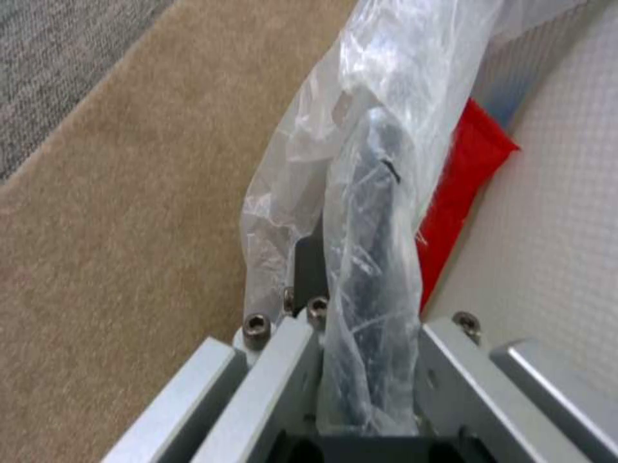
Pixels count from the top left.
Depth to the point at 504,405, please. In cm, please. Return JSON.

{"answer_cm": 6.5}

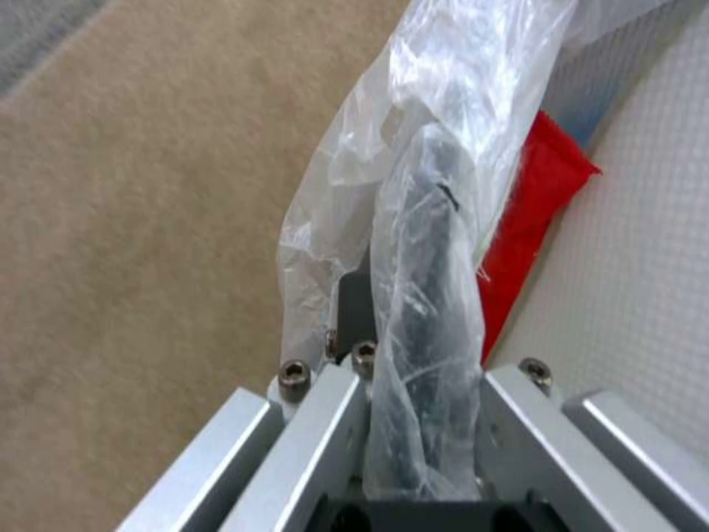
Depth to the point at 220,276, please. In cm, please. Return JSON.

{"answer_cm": 37.6}

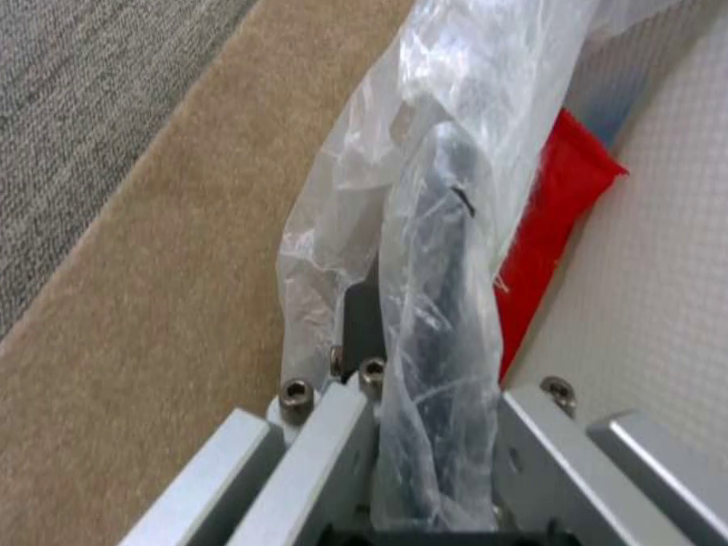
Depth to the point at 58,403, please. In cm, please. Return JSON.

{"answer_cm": 28.4}

